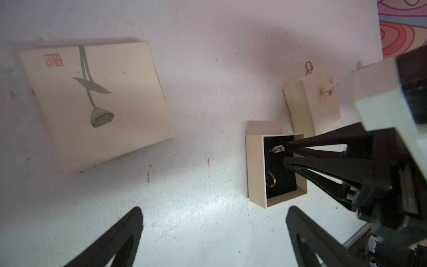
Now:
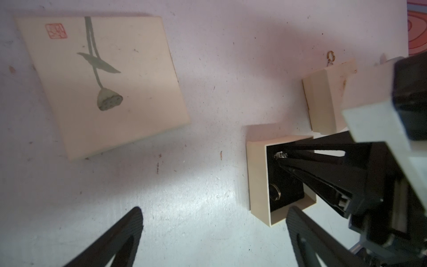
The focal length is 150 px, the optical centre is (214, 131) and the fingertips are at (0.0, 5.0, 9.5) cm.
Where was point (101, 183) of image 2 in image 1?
[95, 193]
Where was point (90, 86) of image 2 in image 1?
[84, 107]
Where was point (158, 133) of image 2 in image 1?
[147, 145]
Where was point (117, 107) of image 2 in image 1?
[109, 123]
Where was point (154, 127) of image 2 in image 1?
[144, 139]
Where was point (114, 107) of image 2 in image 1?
[106, 123]
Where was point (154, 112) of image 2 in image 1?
[143, 127]
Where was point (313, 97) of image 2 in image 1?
[293, 104]
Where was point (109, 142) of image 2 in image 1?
[101, 156]
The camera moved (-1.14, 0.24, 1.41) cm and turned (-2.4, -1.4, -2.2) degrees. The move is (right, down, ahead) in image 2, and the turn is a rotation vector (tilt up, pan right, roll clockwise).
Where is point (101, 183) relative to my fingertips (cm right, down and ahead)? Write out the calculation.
Match in image 1: (95, 193)
Lens distortion: small
With the camera's turn undone = (95, 193) rotated by (2.4, 1.4, 2.2) degrees = (101, 180)
Shift in y = 180 - 183 = -3 px, too small to triangulate
Depth by eye ≈ 12.2 cm
Right of the camera ≈ -9.2 cm
Down from the camera ≈ 3.9 cm
Offset = (right, down, depth) - fingertips = (-9.2, 3.9, 12.2) - (0.0, 5.0, 9.5) = (-9.2, -1.1, 2.7) cm
If I closed now, would that point be between the fingertips? no
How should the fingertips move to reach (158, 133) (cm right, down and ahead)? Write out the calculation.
Match in image 1: (147, 145)
Lens distortion: small
With the camera's turn undone = (147, 145) rotated by (2.4, 1.4, 2.2) degrees = (151, 136)
Shift in x = 151 - 158 = -7 px, too small to triangulate
Depth by eye ≈ 12.2 cm
Right of the camera = (x - centre x) * depth / focal length = (158 - 214) * 12.2 / 150 = -4.6 cm
Down from the camera = (y - centre y) * depth / focal length = (133 - 131) * 12.2 / 150 = 0.2 cm
Offset = (right, down, depth) - fingertips = (-4.6, 0.2, 12.2) - (0.0, 5.0, 9.5) = (-4.6, -4.8, 2.7) cm
If I closed now, would that point be between the fingertips? no
